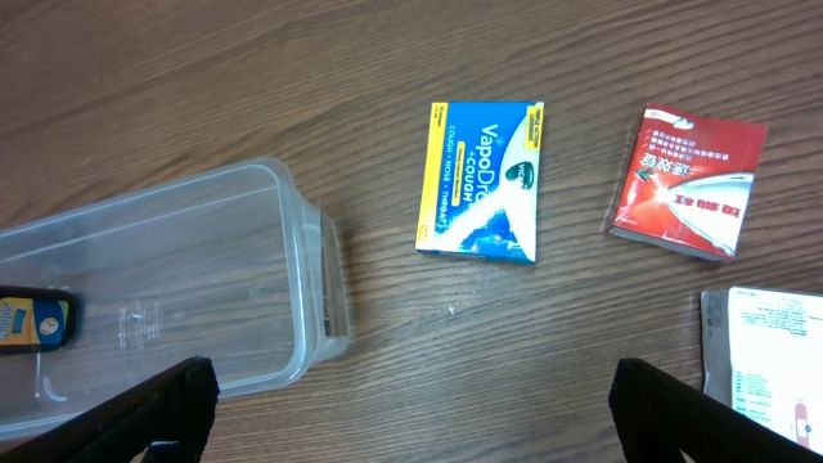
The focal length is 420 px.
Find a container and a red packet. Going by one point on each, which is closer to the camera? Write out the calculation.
Container: at (198, 263), depth: about 35.9 cm
Red packet: at (689, 179), depth: about 25.8 cm
Depths: 25.8 < 35.9
Answer: red packet
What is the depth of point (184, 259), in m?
0.363
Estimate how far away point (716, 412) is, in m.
0.066
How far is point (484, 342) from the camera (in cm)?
29.2
